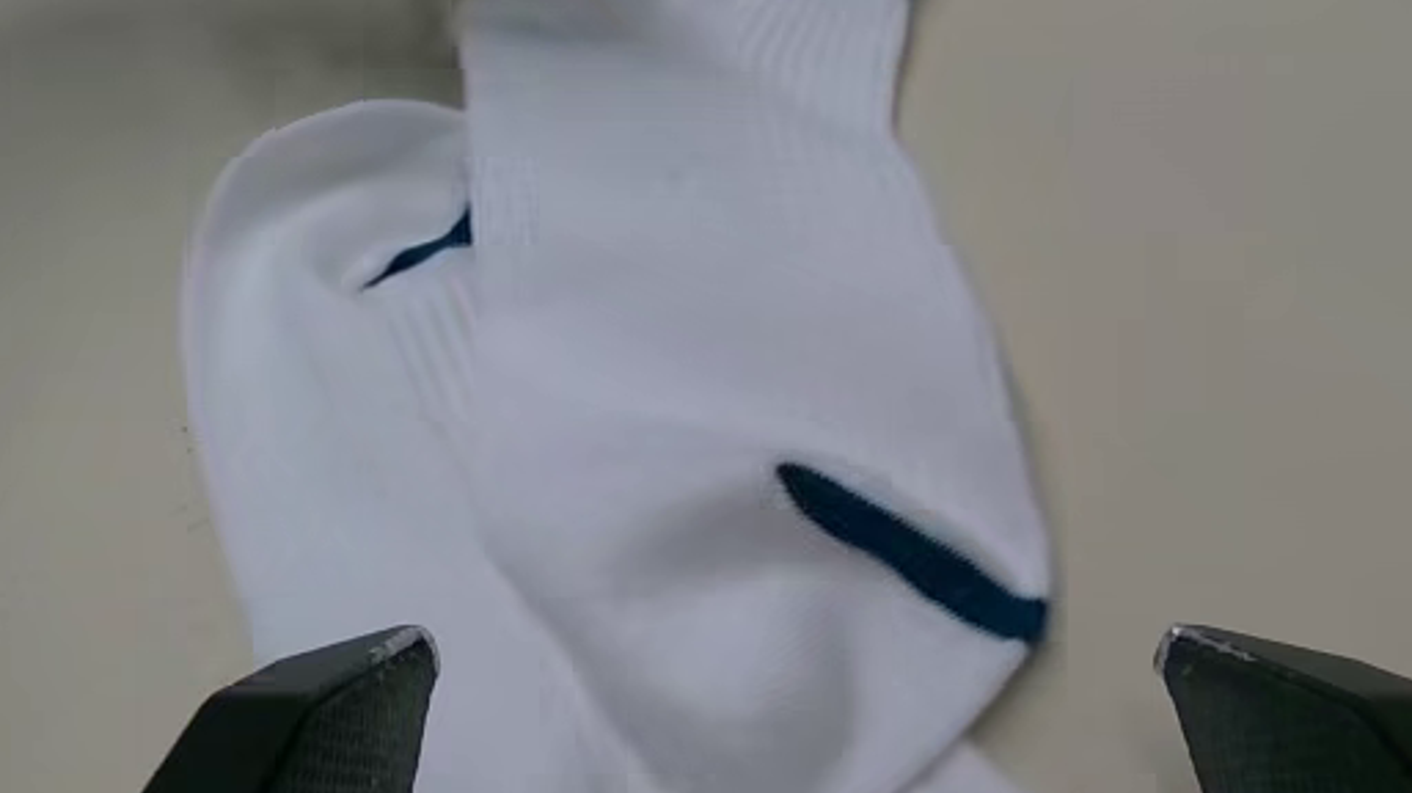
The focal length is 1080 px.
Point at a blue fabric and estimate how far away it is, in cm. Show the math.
Position in the image: (860, 524)
Edges: (779, 481), (1042, 633)
Size in pixels = √((1042 - 779)² + (633 - 481)²) = 304 px
Real size ≈ 4.0 cm
Distance = focal length × real size / size in pixels = 1080 × 4.0 / 304 = 14.2 cm
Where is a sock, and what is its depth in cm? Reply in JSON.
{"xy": [755, 491], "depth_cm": 14.7}
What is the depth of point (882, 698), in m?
0.14
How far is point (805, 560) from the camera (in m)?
0.14
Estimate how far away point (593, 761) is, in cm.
13.9
